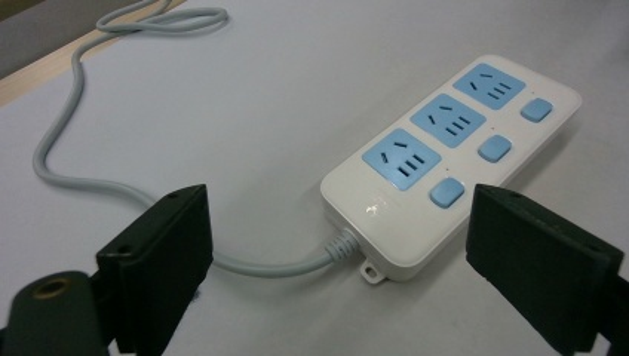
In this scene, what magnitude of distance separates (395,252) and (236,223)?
0.106 m

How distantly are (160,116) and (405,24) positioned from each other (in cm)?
24.2

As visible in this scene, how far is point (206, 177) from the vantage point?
23.5cm

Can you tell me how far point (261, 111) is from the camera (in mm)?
265

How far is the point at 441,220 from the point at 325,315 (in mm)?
80

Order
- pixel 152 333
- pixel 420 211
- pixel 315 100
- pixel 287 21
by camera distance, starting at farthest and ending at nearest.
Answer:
pixel 287 21 → pixel 315 100 → pixel 420 211 → pixel 152 333

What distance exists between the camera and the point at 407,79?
266 millimetres

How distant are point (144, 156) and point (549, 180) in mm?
288

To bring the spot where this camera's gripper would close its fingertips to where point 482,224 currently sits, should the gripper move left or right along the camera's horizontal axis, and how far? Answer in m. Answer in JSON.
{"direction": "right", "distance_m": 0.037}

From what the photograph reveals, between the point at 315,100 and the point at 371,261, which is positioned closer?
the point at 371,261

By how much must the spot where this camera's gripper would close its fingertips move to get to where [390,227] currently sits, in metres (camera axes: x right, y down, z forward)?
(0.030, 0.018, 0.054)

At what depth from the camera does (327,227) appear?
203 millimetres

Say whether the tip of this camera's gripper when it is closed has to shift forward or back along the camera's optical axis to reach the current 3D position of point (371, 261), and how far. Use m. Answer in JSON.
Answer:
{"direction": "forward", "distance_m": 0.065}

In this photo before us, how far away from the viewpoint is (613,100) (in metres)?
0.229

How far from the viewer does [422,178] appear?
0.591 ft

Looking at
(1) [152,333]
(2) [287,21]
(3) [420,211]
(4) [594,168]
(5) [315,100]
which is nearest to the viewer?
(1) [152,333]

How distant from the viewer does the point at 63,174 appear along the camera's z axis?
0.253 meters

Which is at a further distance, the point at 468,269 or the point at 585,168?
the point at 585,168

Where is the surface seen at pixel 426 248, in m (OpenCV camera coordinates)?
(0.056, 0.035, 0.160)

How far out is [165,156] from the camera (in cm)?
25.1

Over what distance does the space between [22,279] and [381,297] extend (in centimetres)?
22.8

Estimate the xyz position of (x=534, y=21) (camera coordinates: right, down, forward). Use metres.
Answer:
(0.198, -0.141, 0.288)

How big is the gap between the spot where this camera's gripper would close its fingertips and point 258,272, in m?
0.082

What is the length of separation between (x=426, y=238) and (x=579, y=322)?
3.83 inches

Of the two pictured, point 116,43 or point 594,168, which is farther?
point 116,43

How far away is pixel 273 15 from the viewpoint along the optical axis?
34.2 centimetres

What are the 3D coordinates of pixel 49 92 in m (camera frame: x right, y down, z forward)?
(-0.261, -0.084, 0.314)
